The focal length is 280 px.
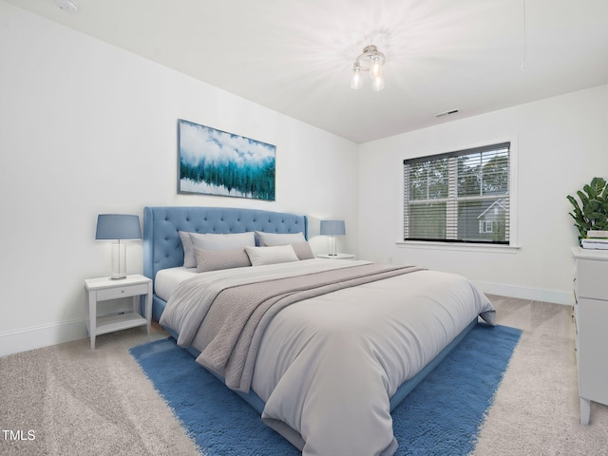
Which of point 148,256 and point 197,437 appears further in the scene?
point 148,256

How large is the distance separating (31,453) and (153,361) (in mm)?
829

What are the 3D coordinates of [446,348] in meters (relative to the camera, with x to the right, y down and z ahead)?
(1.04, 0.87, 2.06)

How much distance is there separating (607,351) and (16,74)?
4.20 meters

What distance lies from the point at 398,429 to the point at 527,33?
3.16m

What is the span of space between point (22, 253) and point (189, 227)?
1.31 m

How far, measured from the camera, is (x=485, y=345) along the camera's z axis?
2359 millimetres

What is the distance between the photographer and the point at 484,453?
1.24m

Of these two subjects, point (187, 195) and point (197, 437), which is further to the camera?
point (187, 195)

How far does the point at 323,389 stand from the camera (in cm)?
111

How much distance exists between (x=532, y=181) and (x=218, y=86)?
13.7ft

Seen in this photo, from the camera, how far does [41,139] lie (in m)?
2.31

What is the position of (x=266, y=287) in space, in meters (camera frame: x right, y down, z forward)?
(-0.25, 0.40, 1.90)

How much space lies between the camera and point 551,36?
2.44 metres

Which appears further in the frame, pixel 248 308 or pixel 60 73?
pixel 60 73

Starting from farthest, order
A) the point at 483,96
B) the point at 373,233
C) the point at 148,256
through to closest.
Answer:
the point at 373,233, the point at 483,96, the point at 148,256

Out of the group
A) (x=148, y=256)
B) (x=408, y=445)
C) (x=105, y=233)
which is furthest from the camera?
(x=148, y=256)

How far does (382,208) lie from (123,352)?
437 cm

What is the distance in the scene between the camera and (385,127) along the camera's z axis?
4.68 meters

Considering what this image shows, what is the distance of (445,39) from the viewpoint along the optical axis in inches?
97.5

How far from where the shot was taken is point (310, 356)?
4.00 ft

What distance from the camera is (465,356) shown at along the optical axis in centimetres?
215

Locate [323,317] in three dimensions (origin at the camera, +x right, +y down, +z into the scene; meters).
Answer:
(0.09, 0.43, 1.37)
